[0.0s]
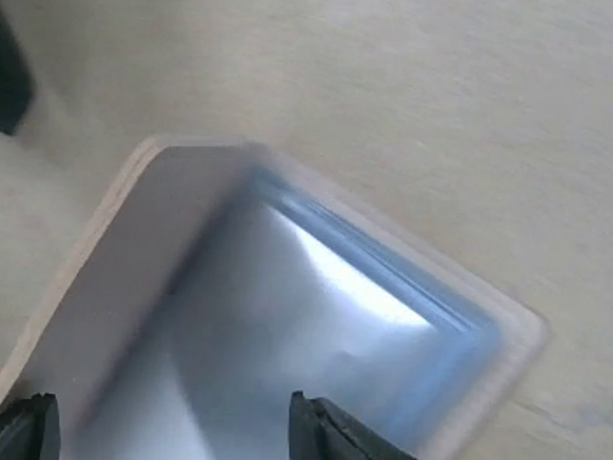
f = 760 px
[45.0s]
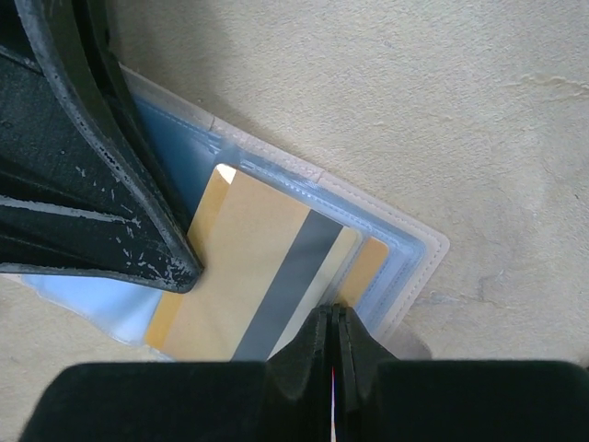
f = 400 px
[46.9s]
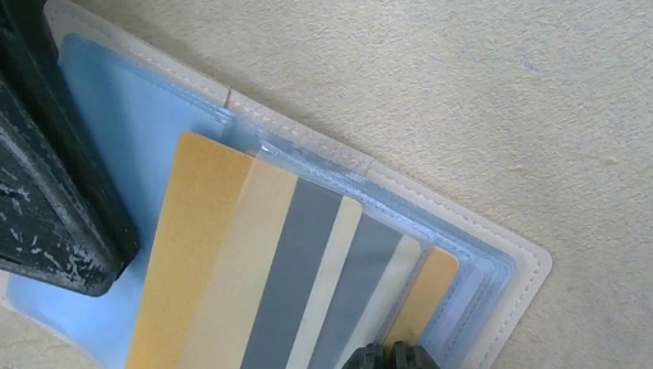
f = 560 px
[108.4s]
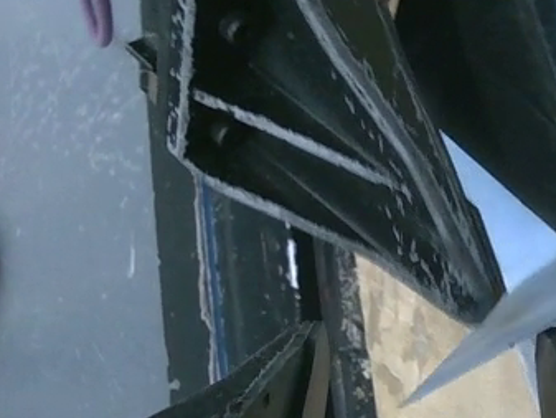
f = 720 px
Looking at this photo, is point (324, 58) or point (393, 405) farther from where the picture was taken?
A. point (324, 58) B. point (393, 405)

B

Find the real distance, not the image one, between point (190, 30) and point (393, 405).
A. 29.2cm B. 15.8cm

B

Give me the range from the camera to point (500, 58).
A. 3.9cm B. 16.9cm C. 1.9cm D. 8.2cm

B

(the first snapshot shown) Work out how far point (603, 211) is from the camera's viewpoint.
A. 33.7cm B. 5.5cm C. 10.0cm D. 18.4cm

D

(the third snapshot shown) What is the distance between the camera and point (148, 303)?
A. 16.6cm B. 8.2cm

A

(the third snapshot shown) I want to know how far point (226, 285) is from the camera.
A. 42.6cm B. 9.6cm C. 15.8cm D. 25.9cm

C

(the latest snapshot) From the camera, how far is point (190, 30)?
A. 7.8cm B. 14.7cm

B

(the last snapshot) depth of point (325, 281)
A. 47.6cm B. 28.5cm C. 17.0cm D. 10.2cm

B

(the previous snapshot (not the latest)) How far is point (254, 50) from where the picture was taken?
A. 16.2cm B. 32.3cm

A

